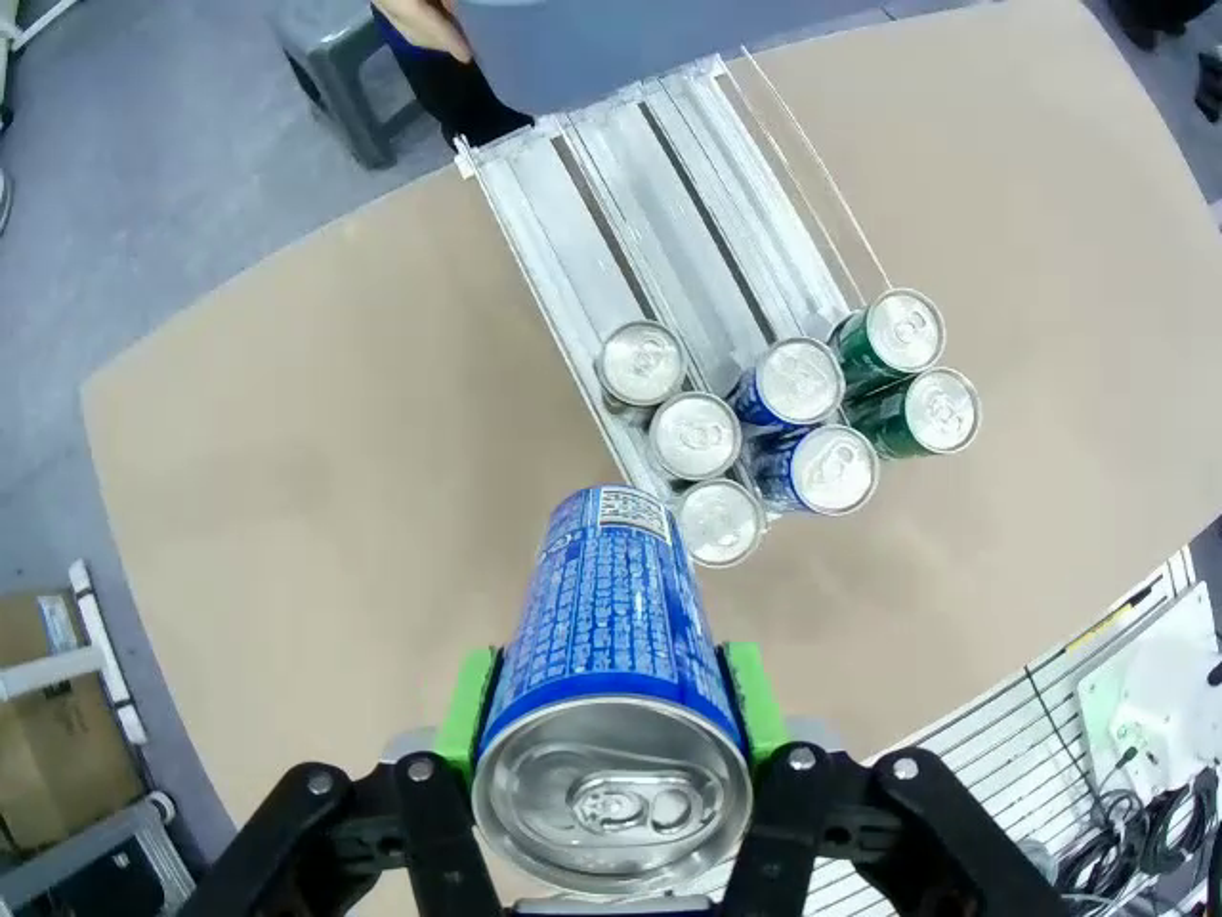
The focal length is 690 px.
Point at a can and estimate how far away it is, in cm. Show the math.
Location: (610, 631)
Opposite edges: (493, 686), (728, 692)
Apparent span = sqrt((728 - 493)**2 + (692 - 686)**2) = 235 px
Real span ~ 4.6 cm
Depth = focal length * real span / apparent span = 690 * 4.6 / 235 = 13.5 cm
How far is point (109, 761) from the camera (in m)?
1.252
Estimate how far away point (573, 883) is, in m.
0.122
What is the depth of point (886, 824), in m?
0.100
